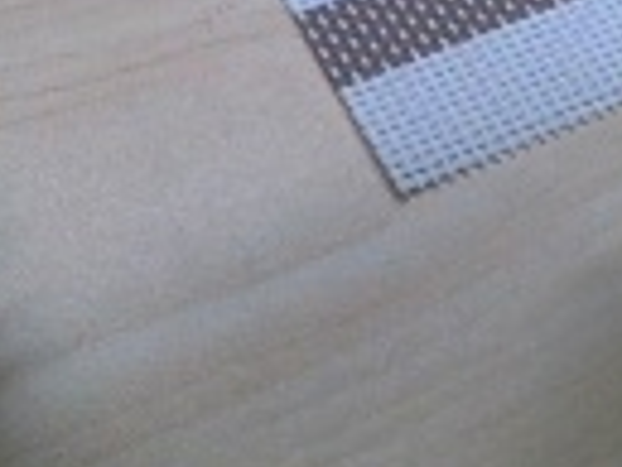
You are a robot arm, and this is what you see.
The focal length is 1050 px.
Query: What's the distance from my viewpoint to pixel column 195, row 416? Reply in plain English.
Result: Roughly 4.0 in from the viewpoint.
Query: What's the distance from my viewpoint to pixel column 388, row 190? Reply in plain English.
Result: Roughly 4.5 in from the viewpoint.
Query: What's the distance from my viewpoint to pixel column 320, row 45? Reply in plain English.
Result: Roughly 4.8 in from the viewpoint.
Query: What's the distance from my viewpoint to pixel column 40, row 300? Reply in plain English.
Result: Roughly 4.2 in from the viewpoint.
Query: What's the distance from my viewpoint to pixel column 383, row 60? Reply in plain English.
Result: Roughly 4.8 in from the viewpoint.
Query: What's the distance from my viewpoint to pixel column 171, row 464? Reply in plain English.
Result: Roughly 4.0 in from the viewpoint.
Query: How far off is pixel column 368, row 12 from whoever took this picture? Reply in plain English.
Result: The camera is 4.9 in from pixel column 368, row 12.
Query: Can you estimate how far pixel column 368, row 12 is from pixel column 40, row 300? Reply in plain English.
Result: Looks like 2.0 in.
